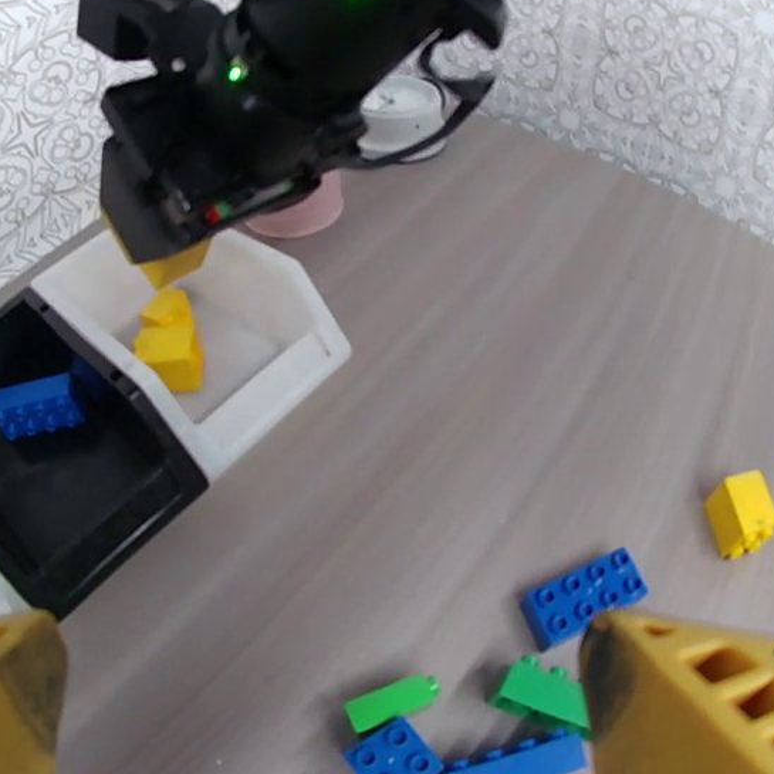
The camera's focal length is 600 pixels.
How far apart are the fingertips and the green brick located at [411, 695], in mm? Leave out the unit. 178
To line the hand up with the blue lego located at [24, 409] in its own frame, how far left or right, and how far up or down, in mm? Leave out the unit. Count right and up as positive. (-191, -105)
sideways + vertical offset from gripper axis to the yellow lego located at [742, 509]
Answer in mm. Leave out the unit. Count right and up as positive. (245, -107)
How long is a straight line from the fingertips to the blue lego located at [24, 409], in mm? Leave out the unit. 332
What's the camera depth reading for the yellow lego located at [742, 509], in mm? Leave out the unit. 262
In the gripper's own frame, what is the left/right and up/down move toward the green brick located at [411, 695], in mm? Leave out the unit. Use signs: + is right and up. (42, -152)
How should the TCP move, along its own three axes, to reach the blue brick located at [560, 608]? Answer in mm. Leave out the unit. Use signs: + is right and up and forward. (122, -141, 117)
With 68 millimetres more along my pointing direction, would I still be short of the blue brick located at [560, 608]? yes
